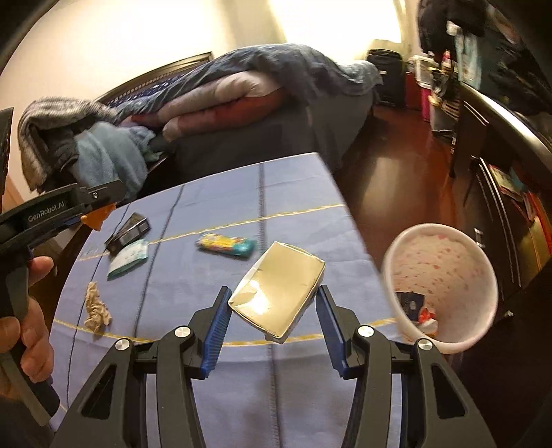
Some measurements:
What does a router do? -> A router passes data between networks, such as a home network and the internet.
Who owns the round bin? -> I can't tell from the photo who owns the bin.
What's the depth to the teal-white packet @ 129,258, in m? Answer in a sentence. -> The teal-white packet @ 129,258 sits about 0.265 metres away.
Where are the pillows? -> On the bed
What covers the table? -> A grey-blue cloth with yellow lines
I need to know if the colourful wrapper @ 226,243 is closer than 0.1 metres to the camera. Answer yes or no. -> no
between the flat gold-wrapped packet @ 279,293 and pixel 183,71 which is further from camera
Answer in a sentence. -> Pixel 183,71 lies farther out.
